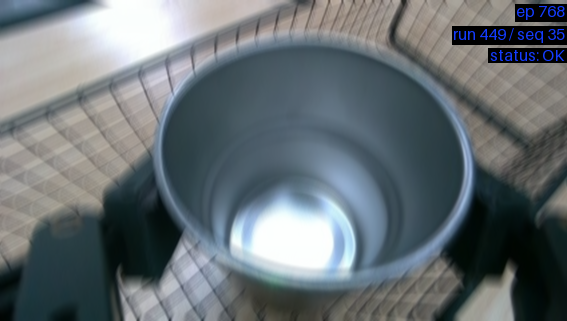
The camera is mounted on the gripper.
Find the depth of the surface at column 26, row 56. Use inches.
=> 9.1
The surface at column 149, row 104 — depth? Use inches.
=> 8.5
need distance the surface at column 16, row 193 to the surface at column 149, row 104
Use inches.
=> 3.8
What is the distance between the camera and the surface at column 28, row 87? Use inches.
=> 8.6
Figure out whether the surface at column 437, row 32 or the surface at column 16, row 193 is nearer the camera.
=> surface at column 16, row 193
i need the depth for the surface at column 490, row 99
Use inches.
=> 9.4
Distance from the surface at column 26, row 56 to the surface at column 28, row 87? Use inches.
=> 1.4
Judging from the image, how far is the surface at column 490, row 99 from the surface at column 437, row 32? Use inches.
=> 3.3
